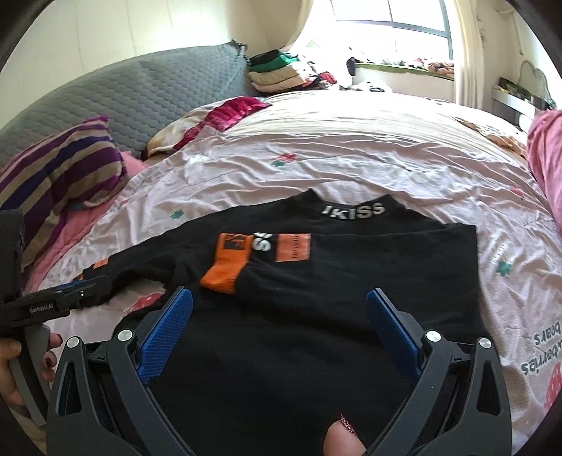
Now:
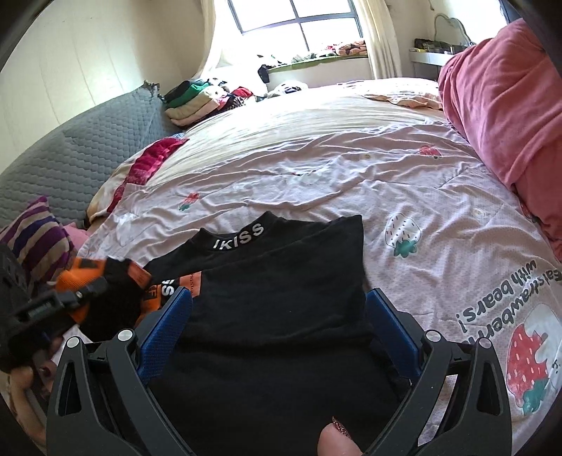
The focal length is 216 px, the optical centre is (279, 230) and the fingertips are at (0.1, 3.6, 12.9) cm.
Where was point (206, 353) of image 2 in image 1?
[306, 327]
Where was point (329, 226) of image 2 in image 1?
[449, 227]
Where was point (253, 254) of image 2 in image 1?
[372, 231]
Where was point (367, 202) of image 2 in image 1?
[475, 217]
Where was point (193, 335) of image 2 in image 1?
[293, 305]
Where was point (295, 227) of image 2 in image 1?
[416, 218]
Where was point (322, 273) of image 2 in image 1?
[445, 270]
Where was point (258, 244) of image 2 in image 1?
[376, 223]
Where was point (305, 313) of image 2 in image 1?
[429, 305]
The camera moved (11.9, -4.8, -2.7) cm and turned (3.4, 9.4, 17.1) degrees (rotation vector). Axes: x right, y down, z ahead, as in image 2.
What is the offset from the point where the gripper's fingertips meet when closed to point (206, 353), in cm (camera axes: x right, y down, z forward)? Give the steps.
In image 1: (306, 327)
Lens distortion: too large to triangulate
Depth by eye ~ 21.7 cm
Right of the camera ~ -8.7 cm
Down from the camera ~ 14.6 cm
From the fingertips = (right, down, depth) - fingertips = (-8.7, 14.6, 21.7) - (0.1, 3.6, 12.9) = (-8.8, 11.0, 8.8) cm
Between the fingers? no
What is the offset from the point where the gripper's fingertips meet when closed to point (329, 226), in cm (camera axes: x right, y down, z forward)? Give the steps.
In image 1: (449, 227)
Lens distortion: too large to triangulate
Depth by eye ~ 30.0 cm
Right of the camera ~ 7.1 cm
Down from the camera ~ -0.5 cm
From the fingertips = (right, down, depth) - fingertips = (7.1, -0.5, 30.0) - (0.1, 3.6, 12.9) = (7.0, -4.1, 17.1) cm
Between the fingers? no
